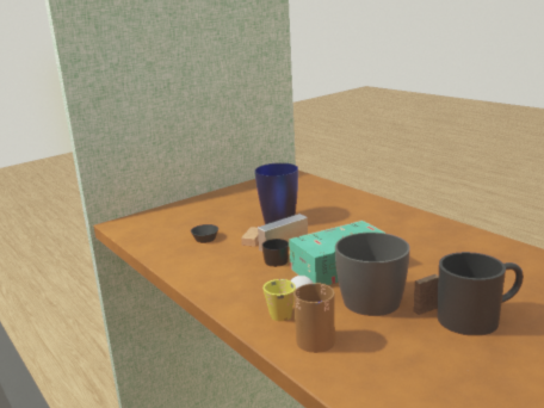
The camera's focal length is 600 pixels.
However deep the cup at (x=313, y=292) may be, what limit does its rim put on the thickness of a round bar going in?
48 mm.

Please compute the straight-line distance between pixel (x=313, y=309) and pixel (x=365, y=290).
110 mm.

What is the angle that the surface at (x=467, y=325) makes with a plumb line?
2 degrees.

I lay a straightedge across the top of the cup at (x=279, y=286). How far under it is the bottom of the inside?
44 mm.

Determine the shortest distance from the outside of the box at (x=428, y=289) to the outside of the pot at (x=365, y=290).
13 mm.

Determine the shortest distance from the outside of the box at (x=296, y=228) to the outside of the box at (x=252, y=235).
17 mm.

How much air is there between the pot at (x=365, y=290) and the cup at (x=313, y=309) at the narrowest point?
55 mm.

